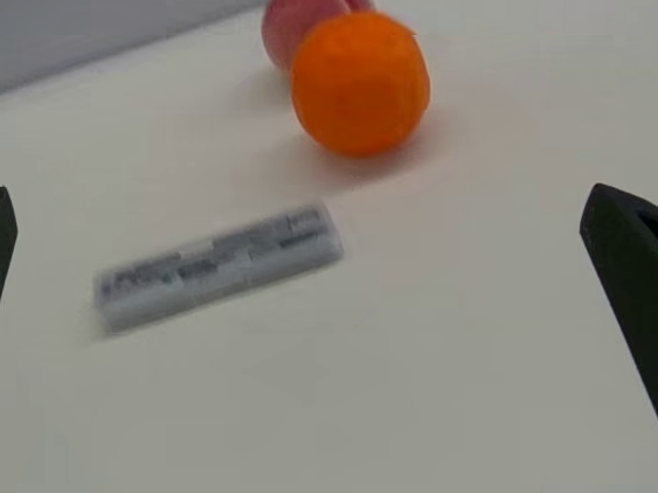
Please check if the orange's width goes beyond 40 mm. True or false?

True

What is the depth value of the orange? Tell me briefly.

Roughly 392 mm.

